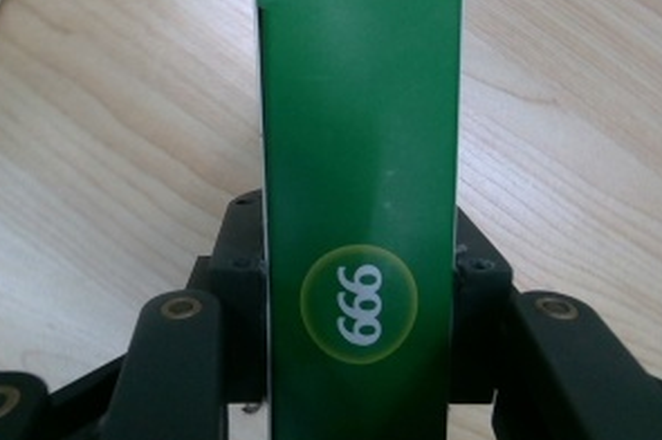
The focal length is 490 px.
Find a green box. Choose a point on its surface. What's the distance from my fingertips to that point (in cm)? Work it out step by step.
Where the fingertips would meet: at (338, 232), depth: about 11.2 cm
Green box: at (357, 16), depth: about 6.7 cm
Ahead = object depth - fingertip depth = 6.7 - 11.2 = -4.5 cm
Right of the fingertips: about -0.1 cm
Down from the fingertips: about -3.2 cm
Total distance = sqrt(ahead^2 + right^2 + down^2) = sqrt((-4.5)^2 + (-0.1)^2 + (-3.2)^2) = 5.5 cm
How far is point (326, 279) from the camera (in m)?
0.074
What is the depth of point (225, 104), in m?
0.205
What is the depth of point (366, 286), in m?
0.074
